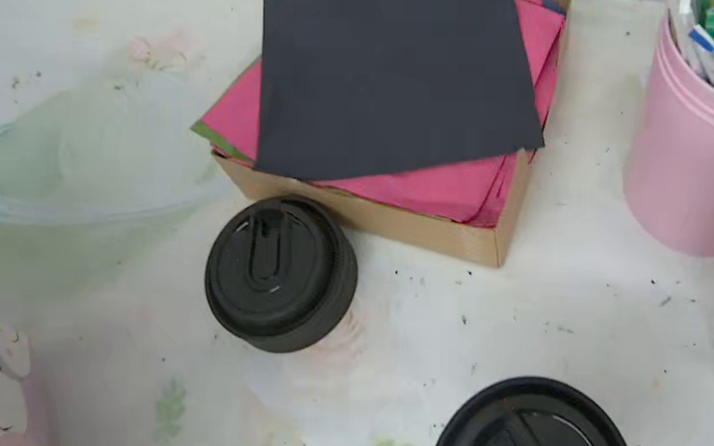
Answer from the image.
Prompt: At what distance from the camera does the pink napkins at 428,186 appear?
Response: In this image, the depth of the pink napkins at 428,186 is roughly 387mm.

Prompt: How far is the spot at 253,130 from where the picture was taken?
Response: From the look of it, the spot at 253,130 is 422mm from the camera.

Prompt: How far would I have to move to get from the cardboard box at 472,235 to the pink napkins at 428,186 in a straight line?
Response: distance from the cardboard box at 472,235 to the pink napkins at 428,186 is roughly 47mm

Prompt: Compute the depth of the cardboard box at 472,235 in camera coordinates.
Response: The image puts the cardboard box at 472,235 at a depth of 360mm.

